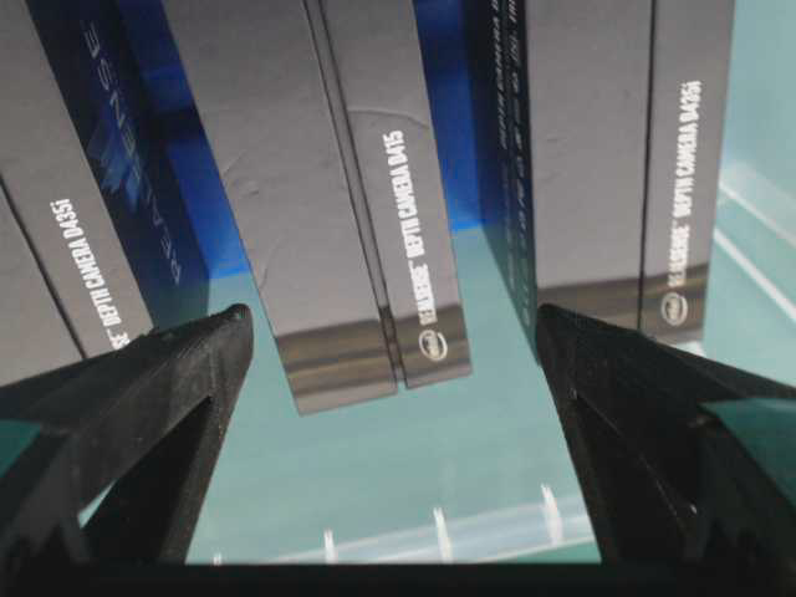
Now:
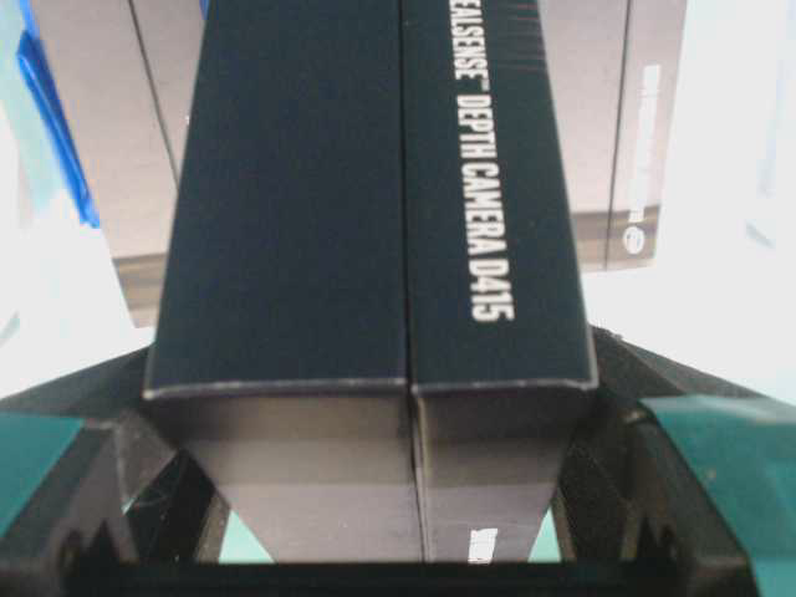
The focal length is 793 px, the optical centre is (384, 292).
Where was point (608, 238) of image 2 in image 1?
[641, 308]
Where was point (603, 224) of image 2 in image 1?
[635, 292]
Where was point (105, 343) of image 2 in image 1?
hidden
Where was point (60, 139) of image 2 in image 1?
out of view
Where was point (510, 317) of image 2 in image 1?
moved
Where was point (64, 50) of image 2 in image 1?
out of view
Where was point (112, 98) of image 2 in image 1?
out of view
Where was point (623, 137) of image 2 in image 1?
[656, 181]
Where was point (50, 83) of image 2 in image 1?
out of view
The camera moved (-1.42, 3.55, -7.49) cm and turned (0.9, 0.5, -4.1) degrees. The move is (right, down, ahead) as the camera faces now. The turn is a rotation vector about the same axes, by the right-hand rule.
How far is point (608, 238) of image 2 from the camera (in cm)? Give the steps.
Match in image 1: (641, 308)
Lens distortion: small
Without the rotation = (641, 308) rotated by (-0.9, -0.5, 4.1) degrees = (631, 338)
Shift in y = 338 - 238 = 100 px
Pixels from centre = 338 - 292 = 46 px
Depth = (focal length * move down - pixels from centre * move ahead) / shift = (793 * 3.55 - 46 * (-7.49)) / 100 = (2815.15 - (-344.54)) / 100 = 3159.69 / 100 = 31.6 cm
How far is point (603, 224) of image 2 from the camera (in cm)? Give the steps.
Match in image 1: (635, 292)
Lens distortion: small
Without the rotation = (635, 292) rotated by (-0.9, -0.5, 4.1) degrees = (626, 322)
Shift in y = 322 - 224 = 98 px
Pixels from centre = 322 - 292 = 30 px
Depth = (focal length * move down - pixels from centre * move ahead) / shift = (793 * 3.55 - 30 * (-7.49)) / 98 = (2815.15 - (-224.7)) / 98 = 3039.85 / 98 = 31.0 cm
